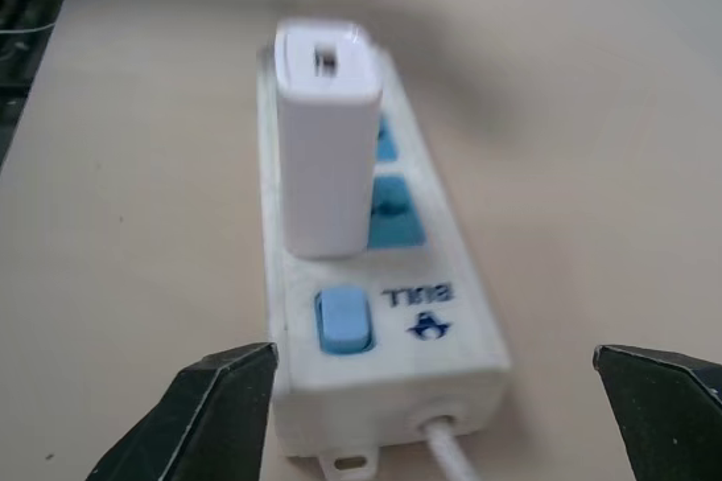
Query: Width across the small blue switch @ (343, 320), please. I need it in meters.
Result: 0.013
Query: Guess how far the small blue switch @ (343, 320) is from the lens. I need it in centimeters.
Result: 12.8
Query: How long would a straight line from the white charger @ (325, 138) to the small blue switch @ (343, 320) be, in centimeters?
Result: 4.3
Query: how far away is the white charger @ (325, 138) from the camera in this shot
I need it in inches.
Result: 4.7
